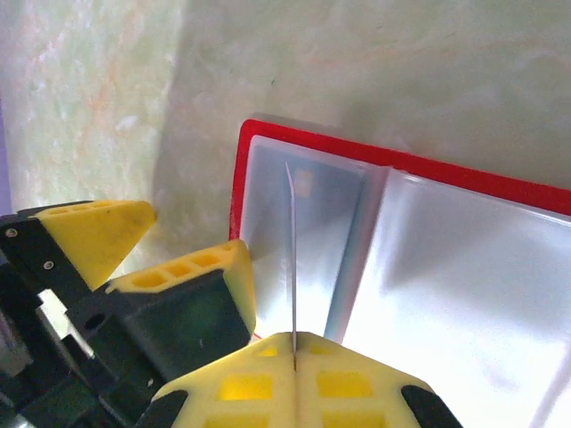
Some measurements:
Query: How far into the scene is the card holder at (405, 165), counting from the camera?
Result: Around 12.2 cm.
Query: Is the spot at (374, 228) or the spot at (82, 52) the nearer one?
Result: Should be the spot at (374, 228).
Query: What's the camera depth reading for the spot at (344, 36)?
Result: The depth is 13.1 cm.
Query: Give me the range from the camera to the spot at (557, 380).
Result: I'd estimate 10.0 cm.
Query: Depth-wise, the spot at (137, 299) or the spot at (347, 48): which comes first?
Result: The spot at (137, 299), by the look of it.
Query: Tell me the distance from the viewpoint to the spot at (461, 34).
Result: 10.7 cm or so.
